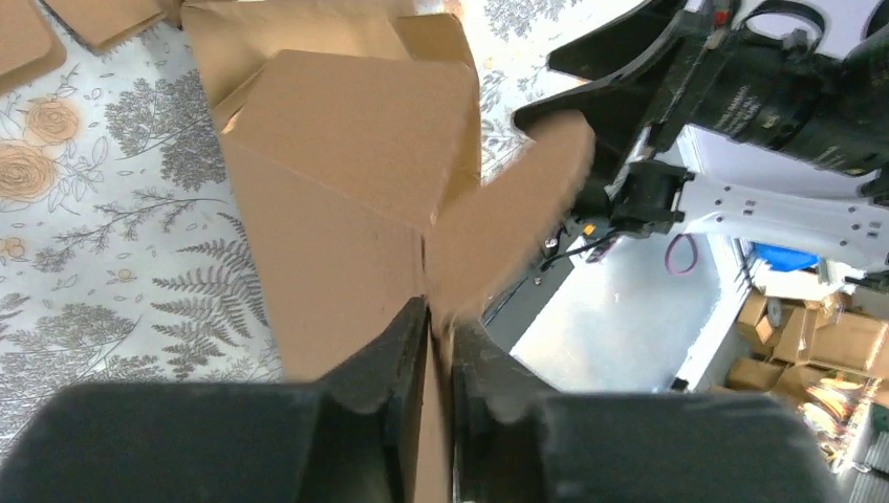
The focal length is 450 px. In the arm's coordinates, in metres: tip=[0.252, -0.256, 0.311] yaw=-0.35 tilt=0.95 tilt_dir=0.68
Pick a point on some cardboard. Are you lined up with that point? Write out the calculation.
Cardboard: at (31, 49)
Where the gripper would land if it went straight down: (246, 250)
Error right in the image ~ -0.127 m
Error up in the image ~ 0.134 m
Image right, in the arm's axes = (cos(yaw), sin(yaw)) = (cos(-0.35), sin(-0.35)) = (0.939, -0.343)
Image up, in the arm's axes = (-sin(yaw), cos(yaw)) = (0.343, 0.939)
Move = error right * image right + error up * image up = -0.127 * (0.939, -0.343) + 0.134 * (0.343, 0.939) = (-0.073, 0.169) m
Target = tip + move = (0.252, -0.256) + (-0.073, 0.169) = (0.179, -0.087) m
Length of the move = sqrt((-0.073)**2 + 0.169**2) = 0.184 m
Lined up (within 0.02 m)? 0.184 >= 0.02, so no
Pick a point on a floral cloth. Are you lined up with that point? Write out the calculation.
Floral cloth: at (131, 292)
Where the gripper would land if it went straight down: (246, 250)
Error right in the image ~ -0.085 m
Error up in the image ~ -0.029 m
Image right, in the arm's axes = (cos(yaw), sin(yaw)) = (cos(-0.35), sin(-0.35)) = (0.939, -0.343)
Image up, in the arm's axes = (-sin(yaw), cos(yaw)) = (0.343, 0.939)
Move = error right * image right + error up * image up = -0.085 * (0.939, -0.343) + (-0.029) * (0.343, 0.939) = (-0.090, 0.002) m
Target = tip + move = (0.252, -0.256) + (-0.090, 0.002) = (0.162, -0.254) m
Length of the move = sqrt((-0.090)**2 + 0.002**2) = 0.090 m
Lined up (within 0.02 m)? 0.090 >= 0.02, so no
